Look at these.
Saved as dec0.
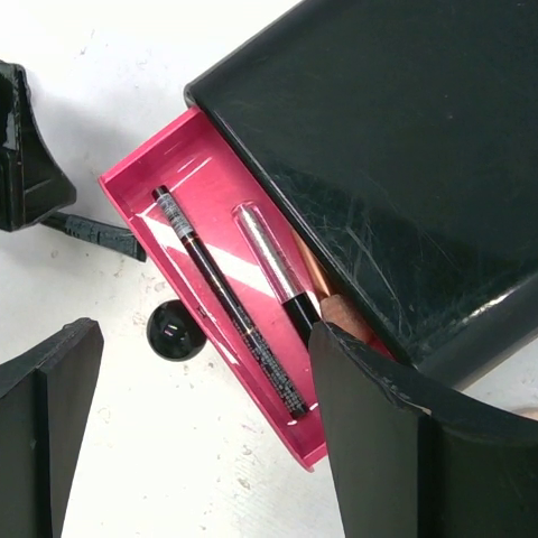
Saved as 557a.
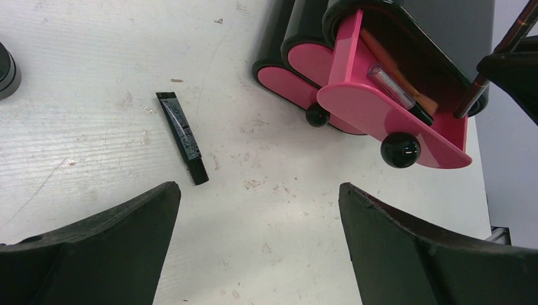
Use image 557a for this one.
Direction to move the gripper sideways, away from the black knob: left.
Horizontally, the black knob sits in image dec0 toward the left.
